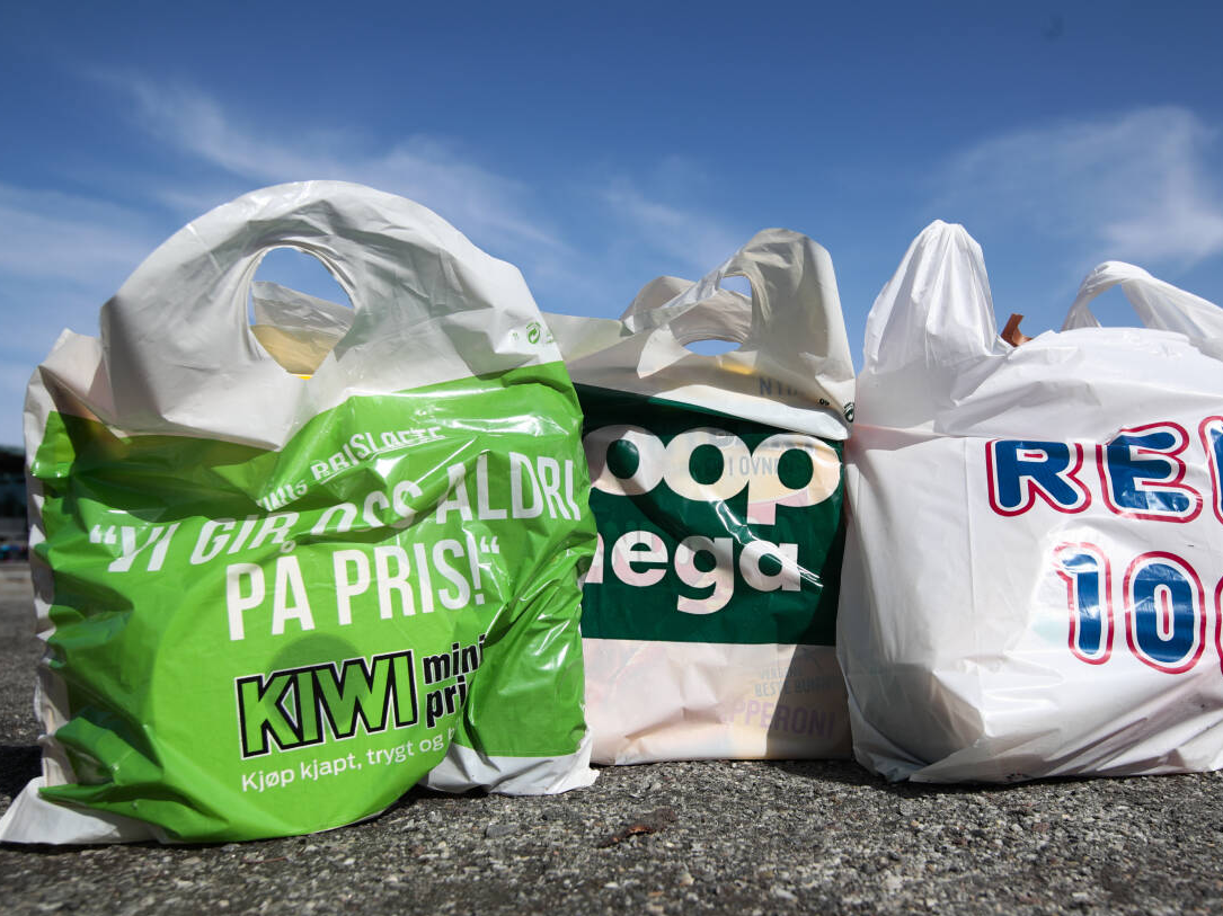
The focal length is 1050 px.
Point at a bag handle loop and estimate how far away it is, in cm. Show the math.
Pixel: (377, 273)
Edge pixels: (104, 347), (520, 277)
Apparent size = sqrt((520 - 104)^2 + (347 - 277)^2) = 422 px
Actual size ≈ 26.0 cm
Distance from the camera = focal length * actual size / apparent size = 1050 * 26.0 / 422 = 64.7 cm
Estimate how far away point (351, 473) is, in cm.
64.8
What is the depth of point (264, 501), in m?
0.63
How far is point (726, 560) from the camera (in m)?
0.78
